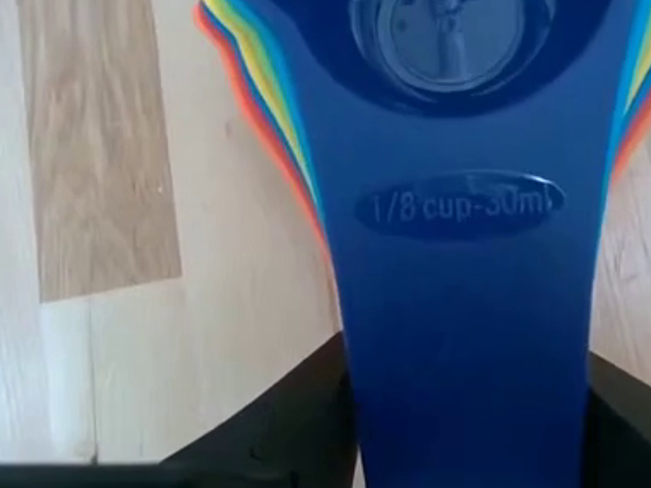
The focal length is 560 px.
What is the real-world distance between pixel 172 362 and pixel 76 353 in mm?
30

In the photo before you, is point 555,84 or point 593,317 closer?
point 555,84

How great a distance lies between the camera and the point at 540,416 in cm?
7.9

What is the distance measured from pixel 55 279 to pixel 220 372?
5.9 centimetres

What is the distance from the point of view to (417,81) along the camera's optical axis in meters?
0.082

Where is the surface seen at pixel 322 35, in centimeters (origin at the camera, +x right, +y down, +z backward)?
(0.0, -3.2, -8.6)

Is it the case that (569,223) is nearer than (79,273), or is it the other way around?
(569,223)

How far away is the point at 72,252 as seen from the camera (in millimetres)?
174

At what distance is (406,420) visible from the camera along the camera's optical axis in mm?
83

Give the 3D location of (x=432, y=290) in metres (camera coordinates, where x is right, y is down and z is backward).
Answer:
(0.016, 0.007, -0.080)

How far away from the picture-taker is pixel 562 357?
0.076 metres

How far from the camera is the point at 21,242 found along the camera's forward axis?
0.179 m

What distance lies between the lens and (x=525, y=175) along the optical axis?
76mm

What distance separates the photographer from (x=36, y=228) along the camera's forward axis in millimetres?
179

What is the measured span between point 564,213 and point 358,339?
0.114 feet

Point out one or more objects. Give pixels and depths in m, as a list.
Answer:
- stacked handles [468, 377]: 0.081 m

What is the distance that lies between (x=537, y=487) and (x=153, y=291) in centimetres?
11.9

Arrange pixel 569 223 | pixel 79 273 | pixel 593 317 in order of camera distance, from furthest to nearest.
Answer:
1. pixel 79 273
2. pixel 593 317
3. pixel 569 223
